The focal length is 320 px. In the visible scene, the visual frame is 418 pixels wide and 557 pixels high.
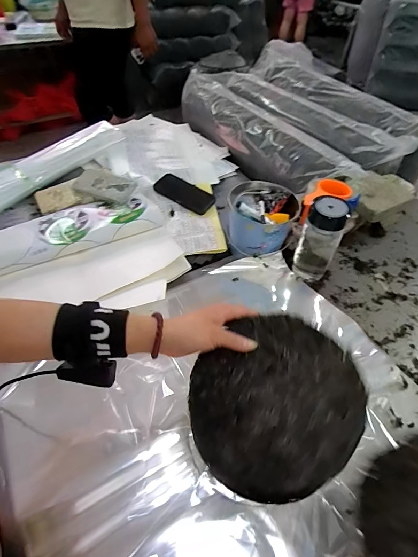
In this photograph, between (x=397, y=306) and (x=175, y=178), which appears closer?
(x=397, y=306)

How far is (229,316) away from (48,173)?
77.8 cm

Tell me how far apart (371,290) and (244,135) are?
613mm

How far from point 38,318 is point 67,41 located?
2460mm

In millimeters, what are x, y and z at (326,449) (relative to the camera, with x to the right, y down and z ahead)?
(124, 182, 343)

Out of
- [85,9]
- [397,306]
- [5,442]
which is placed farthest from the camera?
[85,9]

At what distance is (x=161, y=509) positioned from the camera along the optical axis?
43.6 centimetres

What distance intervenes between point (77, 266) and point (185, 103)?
2.797 feet

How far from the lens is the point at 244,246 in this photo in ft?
2.324

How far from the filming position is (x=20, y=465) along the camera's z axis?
1.564 feet

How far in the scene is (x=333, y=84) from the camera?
1218 mm

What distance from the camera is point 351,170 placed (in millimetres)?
805

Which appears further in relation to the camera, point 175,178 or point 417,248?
point 175,178

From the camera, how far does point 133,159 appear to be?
3.151 feet

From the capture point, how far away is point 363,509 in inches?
13.32

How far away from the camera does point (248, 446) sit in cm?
35.5

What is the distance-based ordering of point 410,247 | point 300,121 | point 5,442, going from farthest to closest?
point 300,121 > point 410,247 > point 5,442

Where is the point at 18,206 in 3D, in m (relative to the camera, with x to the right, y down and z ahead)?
(-0.512, -0.193, 0.863)

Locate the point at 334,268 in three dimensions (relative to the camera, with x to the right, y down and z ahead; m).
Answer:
(0.289, -0.022, 0.752)

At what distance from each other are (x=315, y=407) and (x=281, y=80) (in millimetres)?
1388

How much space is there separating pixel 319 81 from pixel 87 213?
40.79 inches

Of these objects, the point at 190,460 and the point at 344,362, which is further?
the point at 190,460

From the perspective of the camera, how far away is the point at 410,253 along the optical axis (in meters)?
0.794
